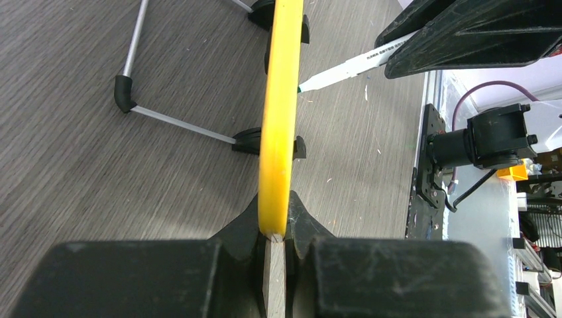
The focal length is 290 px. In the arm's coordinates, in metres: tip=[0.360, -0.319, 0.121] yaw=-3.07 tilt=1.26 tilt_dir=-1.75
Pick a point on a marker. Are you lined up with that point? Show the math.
Marker: pixel (373, 59)
Where the gripper would land if lowered vertically: (197, 213)
Gap right in the image ~ 0.029 m
Gap up in the image ~ 0.070 m
Image right, in the arm's axes = (cos(yaw), sin(yaw)) = (cos(-3.07), sin(-3.07)) = (-0.997, -0.072)
Image up, in the arm's axes = (-sin(yaw), cos(yaw)) = (0.072, -0.997)
Move = gap right * image right + gap up * image up = 0.029 * (-0.997, -0.072) + 0.070 * (0.072, -0.997) = (-0.024, -0.072) m
New position = tip + move = (0.360, -0.319) + (-0.024, -0.072) = (0.336, -0.391) m
Distance to move = sqrt((-0.024)**2 + (-0.072)**2) = 0.076 m
Lined up (within 0.02 m)? 0.076 >= 0.02, so no
